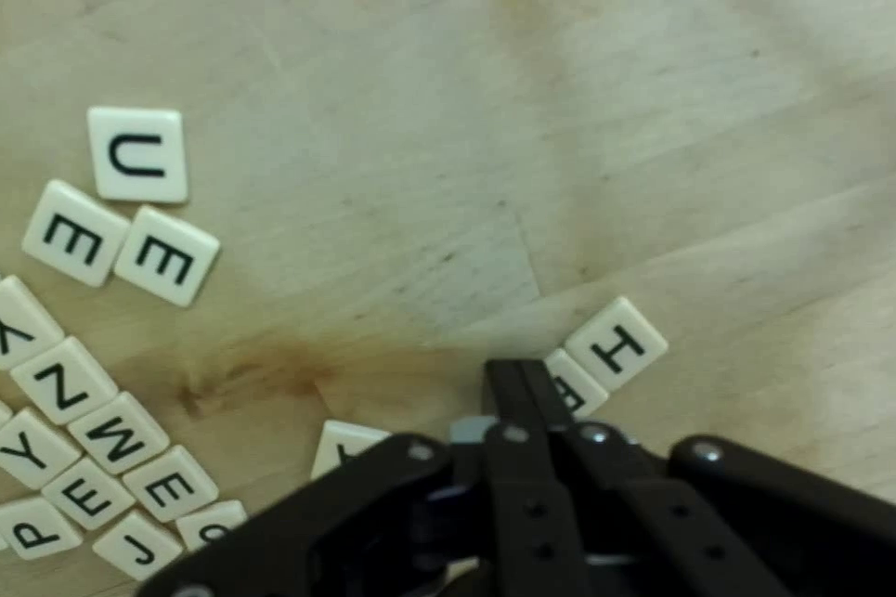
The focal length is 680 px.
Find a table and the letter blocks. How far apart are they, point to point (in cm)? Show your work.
Table: at (763, 140), depth ≈ 14.9 cm
Letter blocks: at (66, 381), depth ≈ 16.7 cm
Difference in the image plane ≈ 17.0 cm
Depth difference = 16.7 − 14.9 = 1.8 cm
Total distance = √(difference in the image plane² + depth difference²) = √(17.0² + 1.8²) = 17.1 cm
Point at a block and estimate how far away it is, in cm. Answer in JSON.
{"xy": [582, 386], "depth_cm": 17.5}
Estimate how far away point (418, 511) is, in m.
0.118
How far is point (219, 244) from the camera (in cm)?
15.6
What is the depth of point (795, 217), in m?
0.157
